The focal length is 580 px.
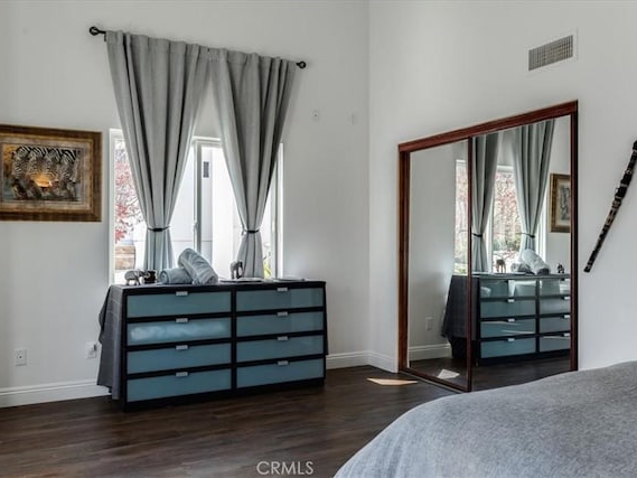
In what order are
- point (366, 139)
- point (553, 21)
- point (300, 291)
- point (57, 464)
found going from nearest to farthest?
point (57, 464) → point (553, 21) → point (300, 291) → point (366, 139)

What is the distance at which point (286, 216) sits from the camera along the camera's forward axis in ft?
16.2

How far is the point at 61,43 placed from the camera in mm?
4095

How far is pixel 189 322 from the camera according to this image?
3986mm

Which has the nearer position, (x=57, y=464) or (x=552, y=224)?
(x=57, y=464)

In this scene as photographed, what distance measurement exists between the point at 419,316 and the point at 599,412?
3.43m

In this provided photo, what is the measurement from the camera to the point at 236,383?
4132 millimetres

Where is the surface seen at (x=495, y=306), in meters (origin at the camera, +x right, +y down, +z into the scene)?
(1.26, 0.48, 4.13)

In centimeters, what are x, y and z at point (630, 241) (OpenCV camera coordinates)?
(167, 1, 312)

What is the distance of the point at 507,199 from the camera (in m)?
3.96

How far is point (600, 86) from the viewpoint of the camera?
3.30 meters

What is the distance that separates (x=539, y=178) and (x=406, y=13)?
200cm

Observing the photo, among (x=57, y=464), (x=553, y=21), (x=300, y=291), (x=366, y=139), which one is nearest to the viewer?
(x=57, y=464)

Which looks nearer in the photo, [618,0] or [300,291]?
[618,0]

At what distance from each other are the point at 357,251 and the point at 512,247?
1648 millimetres

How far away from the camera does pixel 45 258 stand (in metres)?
4.03

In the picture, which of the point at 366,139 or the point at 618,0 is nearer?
the point at 618,0

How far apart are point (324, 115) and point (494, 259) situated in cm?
198

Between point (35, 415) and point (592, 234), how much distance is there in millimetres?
3606

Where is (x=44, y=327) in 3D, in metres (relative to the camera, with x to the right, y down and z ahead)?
(-1.92, 0.62, 4.03)

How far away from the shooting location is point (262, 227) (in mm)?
4942

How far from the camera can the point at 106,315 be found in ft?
13.3

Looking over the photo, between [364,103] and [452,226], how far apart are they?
154 centimetres
